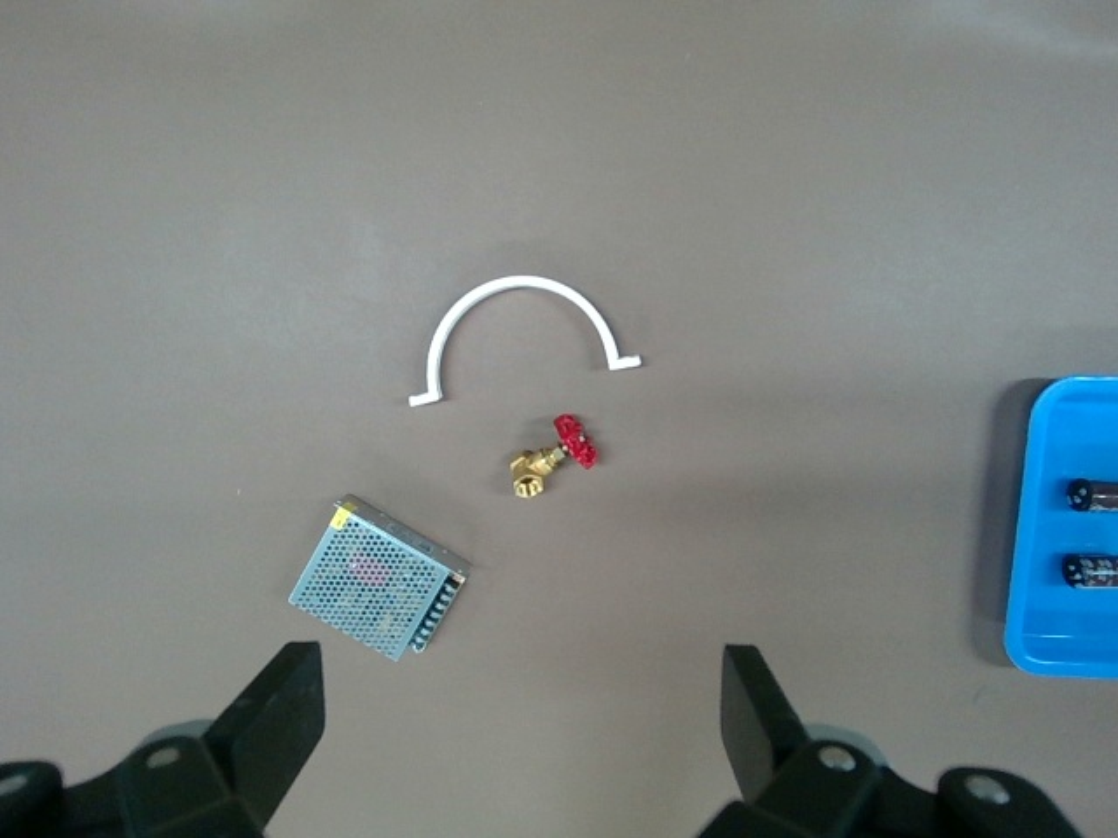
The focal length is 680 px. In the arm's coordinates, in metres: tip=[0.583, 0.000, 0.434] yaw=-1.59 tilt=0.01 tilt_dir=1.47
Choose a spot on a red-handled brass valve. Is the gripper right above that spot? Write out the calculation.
Red-handled brass valve: pixel (530, 467)
Spot straight below the gripper: (560, 457)
Gap right in the picture ~ -0.025 m
Gap up in the picture ~ -0.008 m
Picture right, in the arm's axes = (cos(yaw), sin(yaw)) = (cos(-1.59), sin(-1.59)) = (-0.019, -1.000)
Picture up, in the arm's axes = (-sin(yaw), cos(yaw)) = (1.000, -0.019)
Move = gap right * picture right + gap up * picture up = -0.025 * (-0.019, -1.000) + (-0.008) * (1.000, -0.019) = (-0.008, 0.025) m
Goal = tip + move = (0.583, 0.000) + (-0.008, 0.025) = (0.575, 0.025) m
Distance to move = sqrt((-0.008)**2 + 0.025**2) = 0.026 m
Lined up (within 0.02 m)? 0.026 >= 0.02, so no
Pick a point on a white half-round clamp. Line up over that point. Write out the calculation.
White half-round clamp: pixel (495, 287)
Spot straight below the gripper: (560, 457)
Gap right in the picture ~ -0.053 m
Gap up in the picture ~ 0.144 m
Picture right, in the arm's axes = (cos(yaw), sin(yaw)) = (cos(-1.59), sin(-1.59)) = (-0.019, -1.000)
Picture up, in the arm's axes = (-sin(yaw), cos(yaw)) = (1.000, -0.019)
Move = gap right * picture right + gap up * picture up = -0.053 * (-0.019, -1.000) + 0.144 * (1.000, -0.019) = (0.145, 0.050) m
Goal = tip + move = (0.583, 0.000) + (0.145, 0.050) = (0.728, 0.050) m
Distance to move = sqrt(0.145**2 + 0.050**2) = 0.153 m
Lined up already (within 0.02 m)? 0.153 >= 0.02, so no
